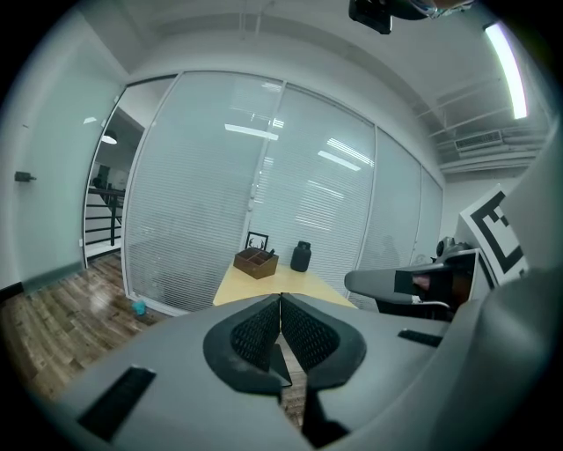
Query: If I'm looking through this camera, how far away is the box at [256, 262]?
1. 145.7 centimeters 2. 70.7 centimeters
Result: 2
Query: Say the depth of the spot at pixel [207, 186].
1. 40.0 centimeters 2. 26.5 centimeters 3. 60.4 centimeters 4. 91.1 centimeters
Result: 4
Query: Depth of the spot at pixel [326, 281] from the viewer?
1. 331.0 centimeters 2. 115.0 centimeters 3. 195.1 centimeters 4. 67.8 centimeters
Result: 2
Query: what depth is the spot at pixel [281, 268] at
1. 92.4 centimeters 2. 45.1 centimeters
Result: 1
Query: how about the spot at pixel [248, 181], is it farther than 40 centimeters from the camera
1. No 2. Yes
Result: 2
